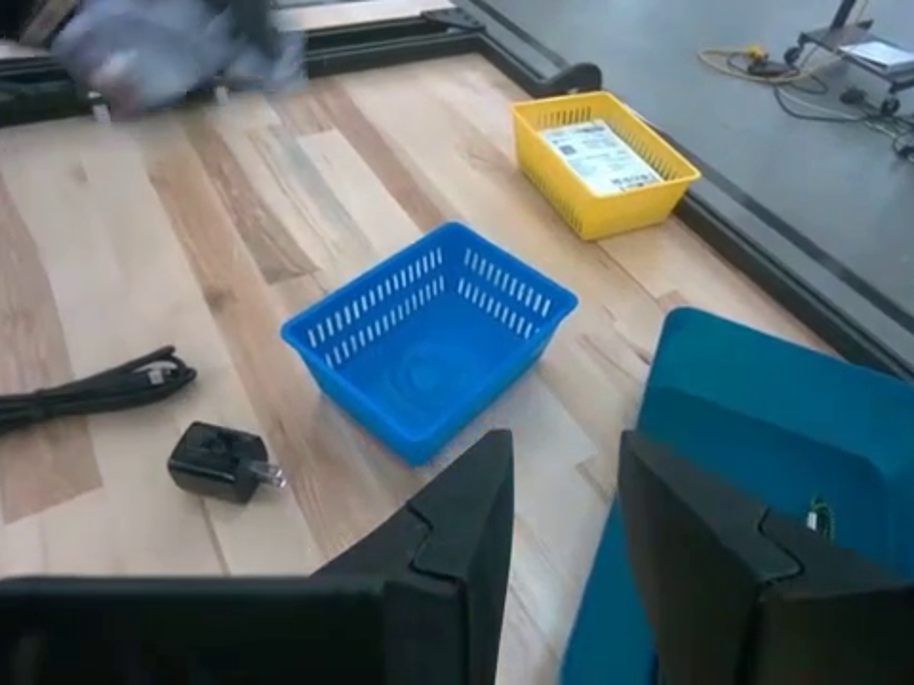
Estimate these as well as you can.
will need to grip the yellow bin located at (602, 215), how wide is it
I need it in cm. 16.6 cm
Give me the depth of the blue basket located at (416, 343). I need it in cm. 43.3 cm
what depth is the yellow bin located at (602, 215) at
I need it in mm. 510 mm
